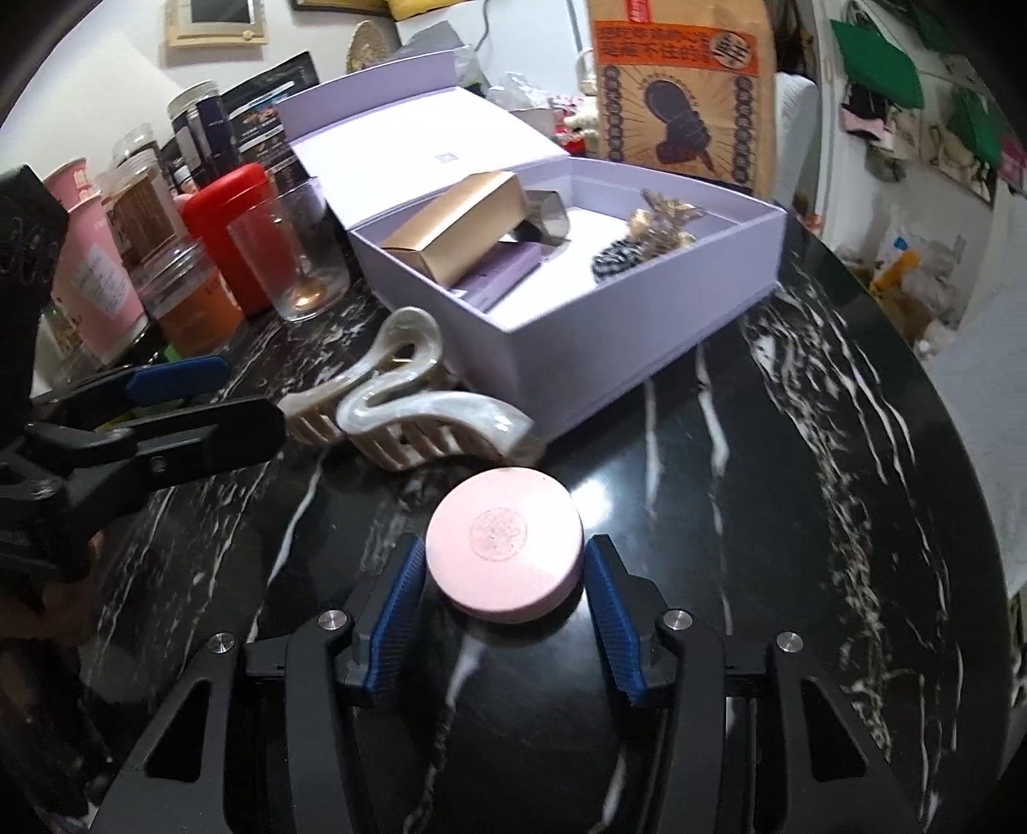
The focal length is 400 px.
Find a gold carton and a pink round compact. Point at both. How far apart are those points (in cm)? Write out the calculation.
Gold carton: at (465, 221), depth: about 21.6 cm
Pink round compact: at (504, 537), depth: about 11.6 cm
Difference across the image: about 16.4 cm
Depth difference = 21.6 - 11.6 = 10.0 cm
Distance = sqrt(difference across the image^2 + depth difference^2) = sqrt(16.4^2 + 10.0^2) = 19.2 cm
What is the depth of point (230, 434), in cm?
8.4
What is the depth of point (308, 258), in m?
0.26
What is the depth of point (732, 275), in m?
0.18
